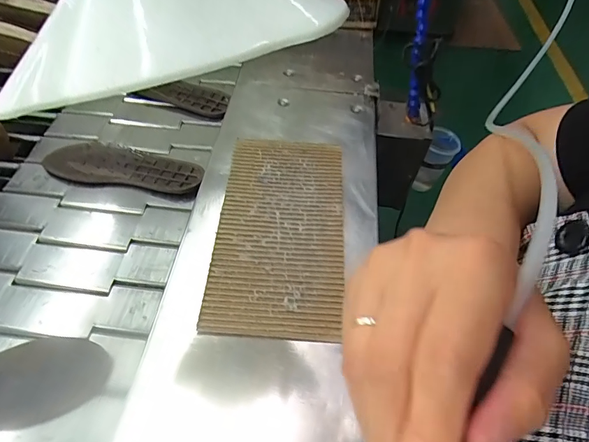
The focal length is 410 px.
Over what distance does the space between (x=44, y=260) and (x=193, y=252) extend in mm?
213

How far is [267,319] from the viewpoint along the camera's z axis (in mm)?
441

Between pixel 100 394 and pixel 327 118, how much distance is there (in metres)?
0.491

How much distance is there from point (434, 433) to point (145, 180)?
57.2cm

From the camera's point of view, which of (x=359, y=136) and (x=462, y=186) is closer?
(x=462, y=186)

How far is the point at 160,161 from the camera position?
2.088 ft

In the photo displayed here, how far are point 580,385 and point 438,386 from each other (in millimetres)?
97

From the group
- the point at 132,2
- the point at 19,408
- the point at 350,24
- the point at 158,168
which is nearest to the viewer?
the point at 132,2

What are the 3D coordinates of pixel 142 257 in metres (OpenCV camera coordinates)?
(-0.201, 0.048, 0.539)

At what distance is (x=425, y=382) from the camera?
0.415 ft

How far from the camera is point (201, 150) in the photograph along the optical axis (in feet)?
2.186

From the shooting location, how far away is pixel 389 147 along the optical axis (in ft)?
2.352

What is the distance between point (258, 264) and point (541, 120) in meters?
0.317

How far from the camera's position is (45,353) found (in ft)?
1.483

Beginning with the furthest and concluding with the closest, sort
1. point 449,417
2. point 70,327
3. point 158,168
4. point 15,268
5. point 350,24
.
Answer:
point 350,24 → point 158,168 → point 15,268 → point 70,327 → point 449,417

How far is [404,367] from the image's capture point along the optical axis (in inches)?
5.26

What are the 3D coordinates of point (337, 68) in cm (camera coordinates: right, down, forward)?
(7.8, -27.6, 73.8)

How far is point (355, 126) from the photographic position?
653mm

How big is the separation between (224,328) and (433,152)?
522 millimetres

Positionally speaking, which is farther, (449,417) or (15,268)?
(15,268)

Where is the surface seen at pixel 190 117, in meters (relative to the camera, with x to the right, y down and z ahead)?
(-0.183, -0.182, 0.716)

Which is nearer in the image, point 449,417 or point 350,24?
point 449,417

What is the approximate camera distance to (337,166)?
591 mm
